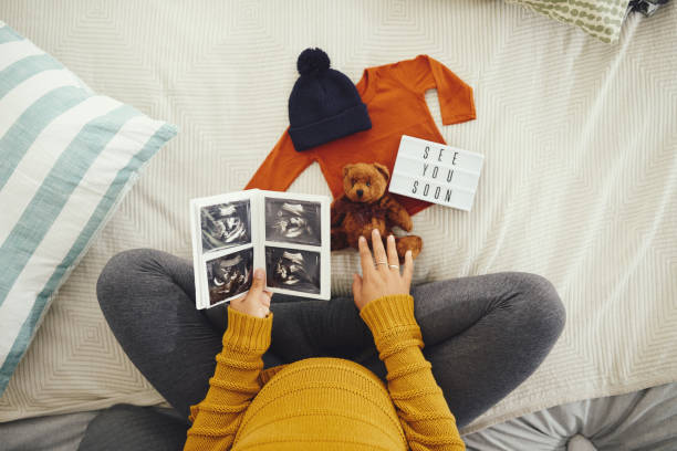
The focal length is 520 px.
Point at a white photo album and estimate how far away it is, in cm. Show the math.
Pixel: (260, 244)
Edge pixels: (193, 248), (329, 241)
Span in the image = √((329 - 193)² + (248 - 241)²) = 136 px
Real span ≈ 25.4 cm
Distance from the camera = focal length × real span / span in the image = 520 × 25.4 / 136 = 97.1 cm
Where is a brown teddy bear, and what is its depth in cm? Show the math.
Pixel: (370, 210)
Edge pixels: (343, 167), (403, 259)
Span in the image = √((403 - 343)² + (259 - 167)²) = 110 px
Real span ≈ 22.8 cm
Distance from the camera = focal length × real span / span in the image = 520 × 22.8 / 110 = 107.8 cm
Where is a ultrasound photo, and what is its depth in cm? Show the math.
Pixel: (229, 275)
Edge pixels: (209, 304), (252, 249)
Span in the image = √((252 - 209)² + (304 - 249)²) = 70 px
Real span ≈ 13.0 cm
Distance from the camera = focal length × real span / span in the image = 520 × 13.0 / 70 = 96.6 cm
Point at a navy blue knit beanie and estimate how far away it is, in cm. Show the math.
Pixel: (323, 103)
Edge pixels: (313, 49), (330, 140)
Span in the image = √((330 - 313)² + (140 - 49)²) = 93 px
Real span ≈ 20.4 cm
Distance from the camera = focal length × real span / span in the image = 520 × 20.4 / 93 = 114.1 cm
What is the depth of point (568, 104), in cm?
111.0
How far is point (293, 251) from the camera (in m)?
0.980
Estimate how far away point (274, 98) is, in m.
1.148
